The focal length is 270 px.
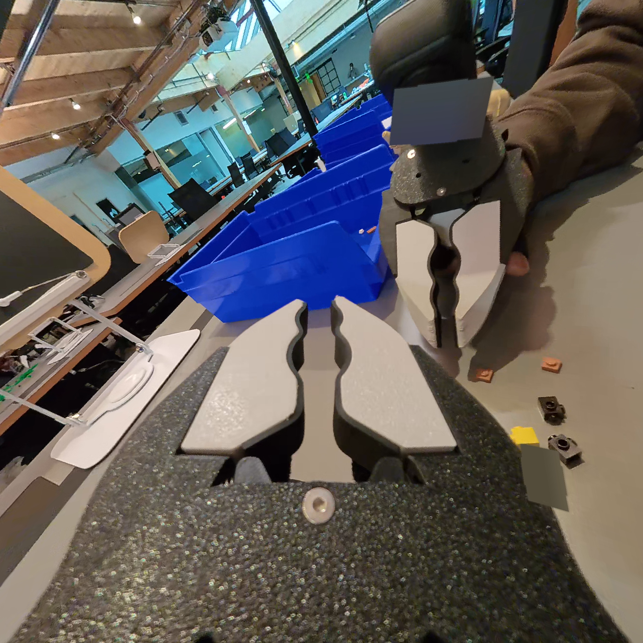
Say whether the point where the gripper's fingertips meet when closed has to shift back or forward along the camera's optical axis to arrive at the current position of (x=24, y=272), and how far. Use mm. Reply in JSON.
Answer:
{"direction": "forward", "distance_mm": 231}

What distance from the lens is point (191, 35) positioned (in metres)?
4.537

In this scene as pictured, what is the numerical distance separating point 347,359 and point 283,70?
5.331 feet

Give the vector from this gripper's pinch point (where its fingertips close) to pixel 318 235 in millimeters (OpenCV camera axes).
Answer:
(-1, -68, 98)

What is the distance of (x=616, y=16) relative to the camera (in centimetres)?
23.7

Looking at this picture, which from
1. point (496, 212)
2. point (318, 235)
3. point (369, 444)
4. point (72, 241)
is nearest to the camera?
point (369, 444)

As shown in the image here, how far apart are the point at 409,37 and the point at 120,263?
8.648 feet

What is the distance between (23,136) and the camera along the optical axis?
4494 millimetres

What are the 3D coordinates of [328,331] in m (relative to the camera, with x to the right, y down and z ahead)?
(0.008, 0.010, 0.296)

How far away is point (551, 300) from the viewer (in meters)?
0.197

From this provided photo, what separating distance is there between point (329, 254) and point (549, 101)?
0.242 m

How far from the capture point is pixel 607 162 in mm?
272

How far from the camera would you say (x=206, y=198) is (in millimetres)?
2977

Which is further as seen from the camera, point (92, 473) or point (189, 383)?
point (92, 473)

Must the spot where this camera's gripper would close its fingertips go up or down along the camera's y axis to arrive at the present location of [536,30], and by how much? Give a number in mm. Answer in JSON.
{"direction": "up", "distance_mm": 724}

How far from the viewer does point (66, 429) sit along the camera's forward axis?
0.430 meters

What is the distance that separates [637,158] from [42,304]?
721 mm

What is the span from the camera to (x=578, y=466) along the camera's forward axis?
129 mm

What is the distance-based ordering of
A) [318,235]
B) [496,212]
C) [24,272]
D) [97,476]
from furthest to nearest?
[24,272] > [97,476] > [318,235] > [496,212]

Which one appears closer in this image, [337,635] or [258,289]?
[337,635]

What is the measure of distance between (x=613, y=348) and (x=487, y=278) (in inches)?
3.23

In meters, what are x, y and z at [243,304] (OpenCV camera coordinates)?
(-0.108, -0.023, 0.375)

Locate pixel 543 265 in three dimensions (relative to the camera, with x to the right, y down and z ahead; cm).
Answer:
(18.3, -4.6, 22.3)

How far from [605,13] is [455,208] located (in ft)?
0.848

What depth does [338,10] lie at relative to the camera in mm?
4775

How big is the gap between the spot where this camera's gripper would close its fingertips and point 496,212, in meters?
0.124

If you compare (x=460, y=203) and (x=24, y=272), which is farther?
(x=24, y=272)
